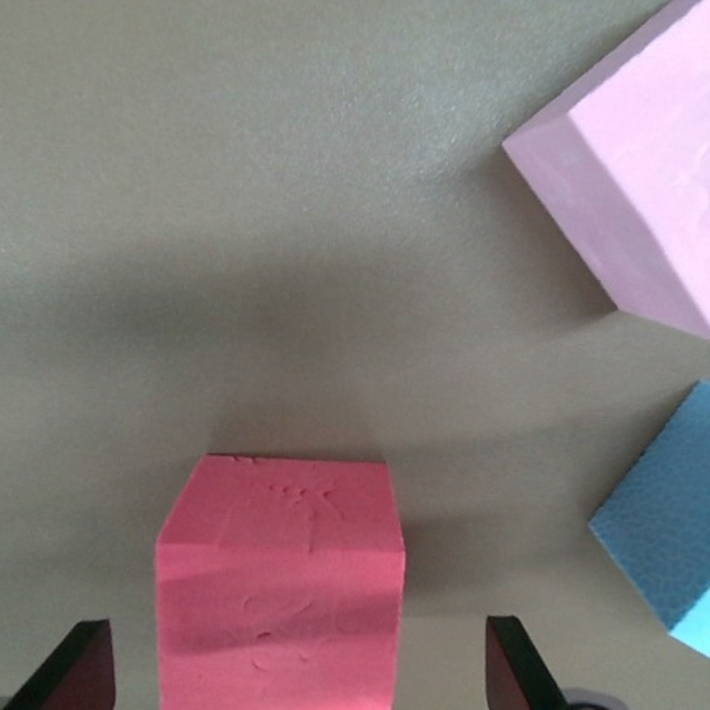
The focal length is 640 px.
- What depth would a depth sensor at the camera report for the pink block located at (277, 552) (cm)?
- Around 15.8 centimeters.
- Give me the side offset to the pink block located at (277, 552), measured from the fingertips. (Unit: cm)
- 0.5 centimeters left, approximately.
